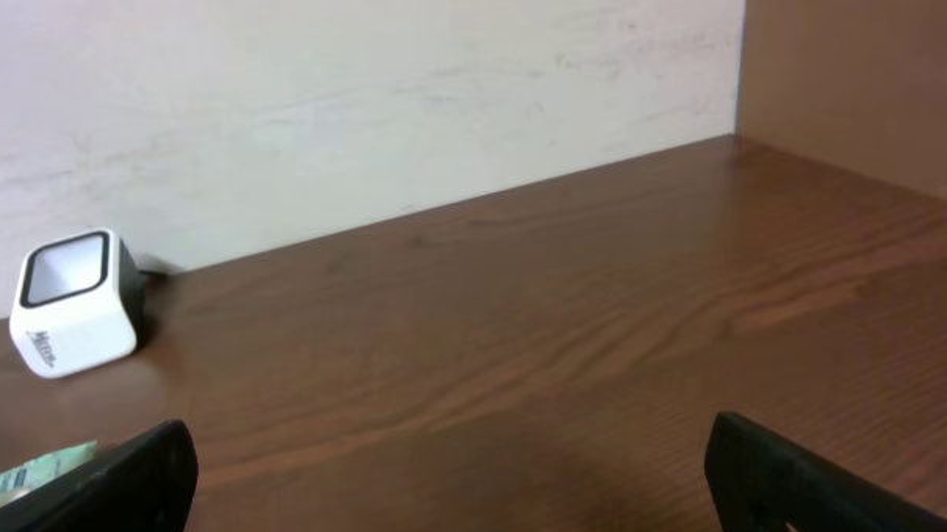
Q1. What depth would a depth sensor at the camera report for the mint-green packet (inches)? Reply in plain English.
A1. Depth: 11.7 in.

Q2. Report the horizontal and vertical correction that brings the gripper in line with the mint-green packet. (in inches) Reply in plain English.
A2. Slide 9.5 in to the left and 6.2 in down.

